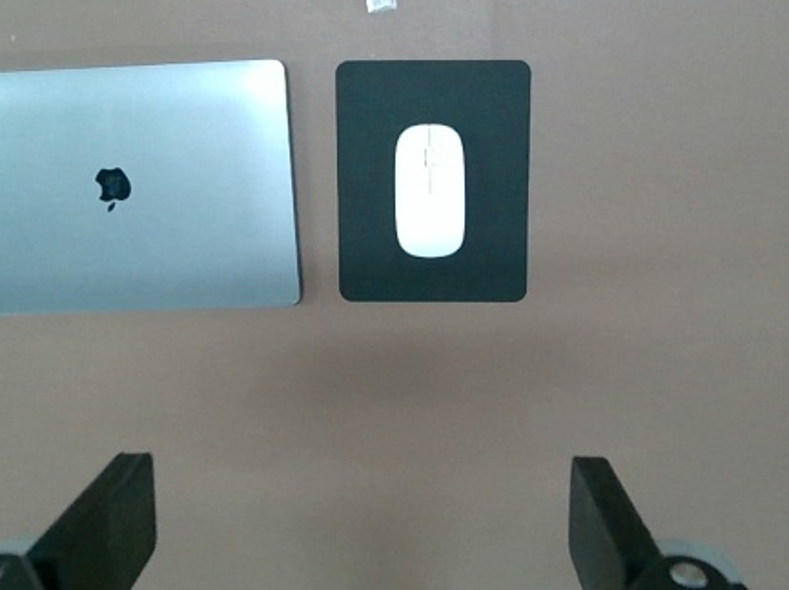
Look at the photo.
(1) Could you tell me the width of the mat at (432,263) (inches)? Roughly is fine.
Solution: In reality, the mat at (432,263) is 6 inches wide.
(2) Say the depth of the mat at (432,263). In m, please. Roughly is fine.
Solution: The mat at (432,263) lies at roughly 0.62 metres from the camera.
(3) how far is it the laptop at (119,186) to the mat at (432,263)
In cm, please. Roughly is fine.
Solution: Measured in 3D, the distance from the laptop at (119,186) to the mat at (432,263) is 28 centimetres.
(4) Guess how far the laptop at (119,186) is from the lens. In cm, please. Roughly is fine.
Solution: The estimated depth of the laptop at (119,186) from the camera is 61 centimetres.
